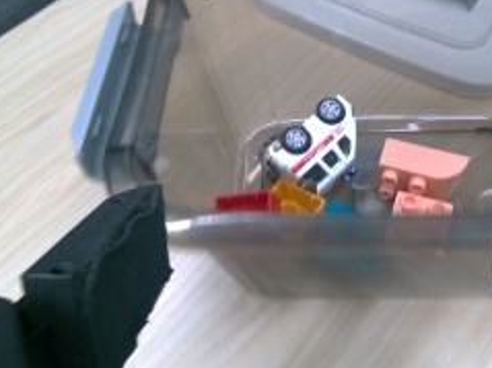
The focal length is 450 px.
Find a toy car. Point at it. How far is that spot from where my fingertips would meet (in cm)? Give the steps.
Where the fingertips would meet: pixel (332, 219), depth ≈ 11.4 cm
Toy car: pixel (307, 155), depth ≈ 25.4 cm
Ahead = object depth − fingertip depth = 25.4 − 11.4 = 14.0 cm
Right of the fingertips ≈ -0.2 cm
Down from the fingertips ≈ -2.7 cm
Distance = √(ahead² + right² + down²) = √(14.0² + (-0.2)² + (-2.7)²) = 14.3 cm
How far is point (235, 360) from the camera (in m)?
0.243
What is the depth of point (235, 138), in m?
0.300
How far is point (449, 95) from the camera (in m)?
0.321
